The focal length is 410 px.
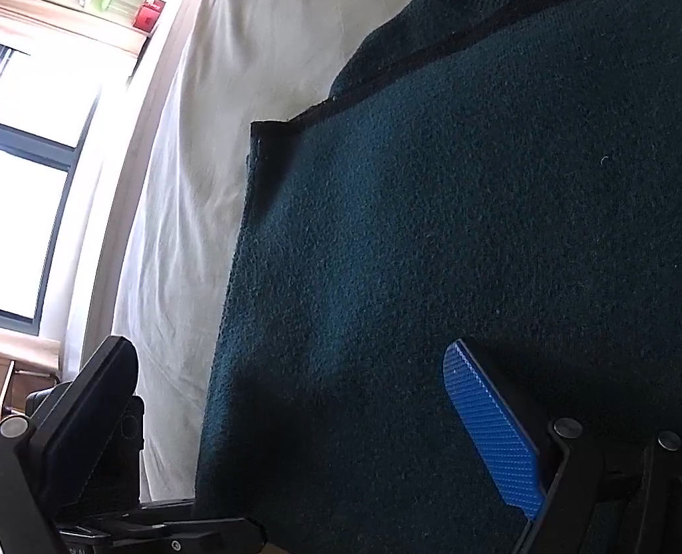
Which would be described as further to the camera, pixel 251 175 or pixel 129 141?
pixel 129 141

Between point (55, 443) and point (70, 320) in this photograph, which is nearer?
point (55, 443)

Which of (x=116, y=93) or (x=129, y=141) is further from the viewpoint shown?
(x=116, y=93)

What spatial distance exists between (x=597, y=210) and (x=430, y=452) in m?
0.09

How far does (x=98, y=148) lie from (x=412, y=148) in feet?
7.39

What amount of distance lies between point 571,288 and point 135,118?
154.8 cm

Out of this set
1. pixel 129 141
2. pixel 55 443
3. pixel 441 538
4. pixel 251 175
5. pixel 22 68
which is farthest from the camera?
pixel 22 68

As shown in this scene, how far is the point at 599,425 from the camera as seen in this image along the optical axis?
8.8 cm

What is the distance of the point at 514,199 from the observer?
12.6cm

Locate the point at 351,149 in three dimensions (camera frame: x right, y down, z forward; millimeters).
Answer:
(6, -64, 203)

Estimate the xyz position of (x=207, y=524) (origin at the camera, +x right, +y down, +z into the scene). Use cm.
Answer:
(-5.6, 11.5, 15.7)

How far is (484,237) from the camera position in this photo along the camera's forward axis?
5.26 inches

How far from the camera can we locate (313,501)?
16.8cm

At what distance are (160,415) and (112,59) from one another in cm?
225.9

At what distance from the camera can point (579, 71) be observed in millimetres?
108

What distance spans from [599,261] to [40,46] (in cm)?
254.8

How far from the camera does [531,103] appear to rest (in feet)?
0.41

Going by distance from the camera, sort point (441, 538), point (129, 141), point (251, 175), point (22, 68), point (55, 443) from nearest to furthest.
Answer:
point (55, 443)
point (441, 538)
point (251, 175)
point (129, 141)
point (22, 68)

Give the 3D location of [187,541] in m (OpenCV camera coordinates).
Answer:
(-0.064, 0.123, 0.150)

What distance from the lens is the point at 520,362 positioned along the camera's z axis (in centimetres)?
11.5

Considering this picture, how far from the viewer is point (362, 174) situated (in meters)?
0.19

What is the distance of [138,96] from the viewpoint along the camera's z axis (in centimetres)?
140.7

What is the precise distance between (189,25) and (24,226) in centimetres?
142.5
